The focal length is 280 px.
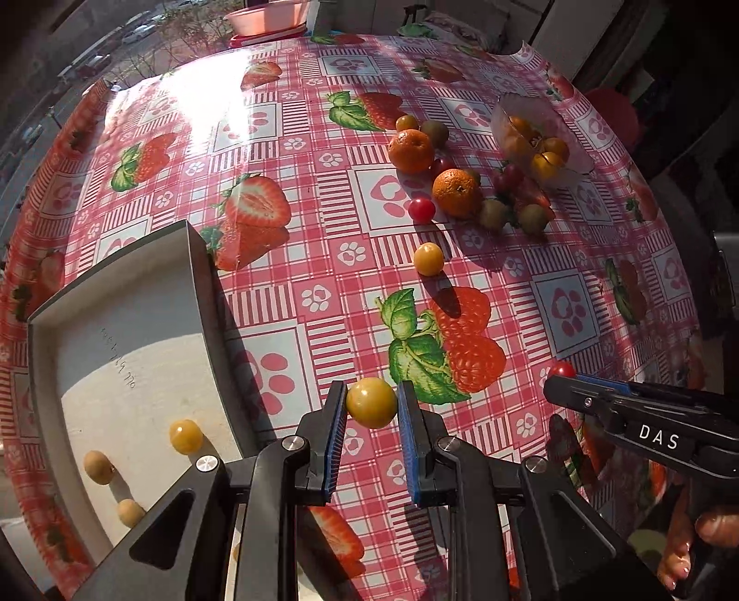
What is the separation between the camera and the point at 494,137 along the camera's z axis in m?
0.236

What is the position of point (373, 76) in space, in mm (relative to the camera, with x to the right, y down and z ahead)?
(1, -298, 263)

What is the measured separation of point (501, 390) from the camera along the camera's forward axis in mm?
184

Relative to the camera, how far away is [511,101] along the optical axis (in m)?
0.222

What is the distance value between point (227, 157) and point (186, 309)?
14.6 cm

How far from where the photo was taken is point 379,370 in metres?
0.178

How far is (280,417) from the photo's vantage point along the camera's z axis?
0.163 m

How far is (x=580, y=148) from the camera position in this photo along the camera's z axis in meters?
0.222

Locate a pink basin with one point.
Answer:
(268, 16)

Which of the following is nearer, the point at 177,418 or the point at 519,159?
the point at 177,418

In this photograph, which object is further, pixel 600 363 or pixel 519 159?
pixel 519 159

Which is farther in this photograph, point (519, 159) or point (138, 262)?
point (519, 159)

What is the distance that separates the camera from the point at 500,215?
19.8cm

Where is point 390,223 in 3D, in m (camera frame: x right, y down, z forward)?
(0.013, -0.069, 0.206)

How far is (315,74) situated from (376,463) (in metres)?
0.407

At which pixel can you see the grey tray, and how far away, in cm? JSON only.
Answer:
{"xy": [202, 277], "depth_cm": 16.1}

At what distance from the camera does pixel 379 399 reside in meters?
0.109

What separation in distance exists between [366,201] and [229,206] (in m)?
0.109

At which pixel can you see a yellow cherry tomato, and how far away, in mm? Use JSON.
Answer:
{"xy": [372, 403], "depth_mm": 108}

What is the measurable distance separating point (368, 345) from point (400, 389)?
0.067 m
